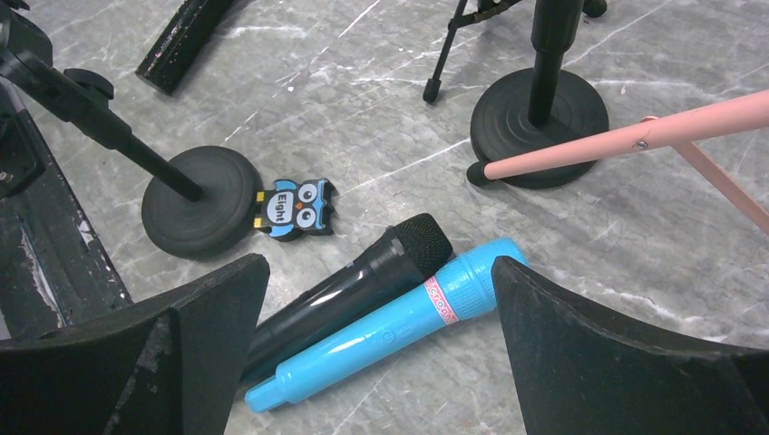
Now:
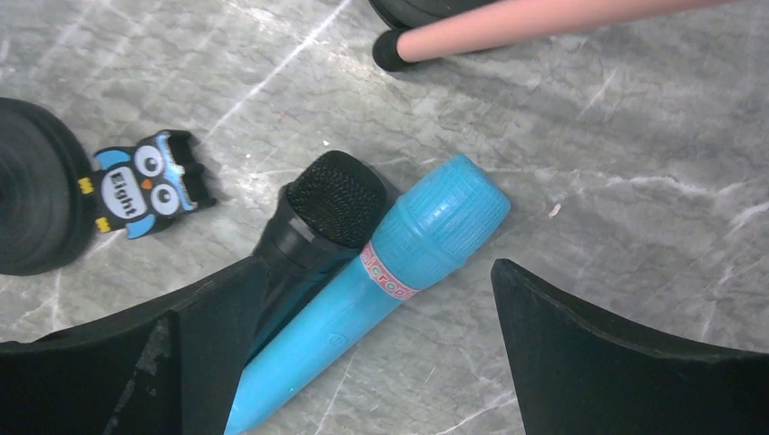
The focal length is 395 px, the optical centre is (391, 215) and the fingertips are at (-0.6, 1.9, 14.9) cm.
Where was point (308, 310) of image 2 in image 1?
[377, 312]
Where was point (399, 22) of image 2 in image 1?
[487, 158]
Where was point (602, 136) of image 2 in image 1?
[603, 259]
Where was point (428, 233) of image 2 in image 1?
[477, 275]
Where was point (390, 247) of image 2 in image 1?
[448, 278]
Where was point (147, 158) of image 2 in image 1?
[307, 191]
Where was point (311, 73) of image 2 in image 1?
[424, 175]
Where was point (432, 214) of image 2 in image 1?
[482, 263]
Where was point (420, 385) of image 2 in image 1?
[430, 415]
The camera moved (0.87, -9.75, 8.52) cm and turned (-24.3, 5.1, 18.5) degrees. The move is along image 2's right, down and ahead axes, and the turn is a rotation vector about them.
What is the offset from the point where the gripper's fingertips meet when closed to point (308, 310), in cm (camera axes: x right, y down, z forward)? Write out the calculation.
Match in image 1: (377, 312)
Lens distortion: small
With the camera's turn undone = (377, 312) rotated by (24.3, -5.1, -18.5) degrees = (346, 150)
Parallax in y = 150 - 310 = -160 px
Pixels from centre = 150 - 215 = -65 px
Depth = (focal length * move down - pixels from centre * move ahead) / parallax = (395 * (-9.75) - (-65) * 8.52) / (-160) = (-3851.25 - (-553.8)) / (-160) = -3297.45 / (-160) = 20.6 cm
Right of the camera = (x - centre x) * depth / focal length = (308 - 391) * 20.6 / 395 = -4.3 cm
Down from the camera = (y - centre y) * depth / focal length = (310 - 215) * 20.6 / 395 = 5.0 cm
From the fingertips = (right, down, depth) - fingertips = (-4.3, 5.0, 20.6) - (-0.6, 1.9, 14.9) = (-3.7, 3.1, 5.7) cm
Between the fingers? no
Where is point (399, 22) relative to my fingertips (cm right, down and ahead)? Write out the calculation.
Match in image 1: (487, 158)
Lens distortion: small
With the camera's turn undone = (487, 158) rotated by (24.3, -5.1, -18.5) degrees = (408, -60)
Parallax in y = -60 - 22 = -82 px
Pixels from centre = -60 - 215 = -275 px
Depth = (focal length * move down - pixels from centre * move ahead) / parallax = (395 * (-9.75) - (-275) * 8.52) / (-82) = (-3851.25 - (-2343)) / (-82) = -1508.25 / (-82) = 18.4 cm
Right of the camera = (x - centre x) * depth / focal length = (399 - 391) * 18.4 / 395 = 0.4 cm
Down from the camera = (y - centre y) * depth / focal length = (22 - 215) * 18.4 / 395 = -9.0 cm
From the fingertips = (right, down, depth) - fingertips = (0.4, -9.0, 18.4) - (-0.6, 1.9, 14.9) = (1.0, -10.9, 3.5) cm
Between the fingers? no
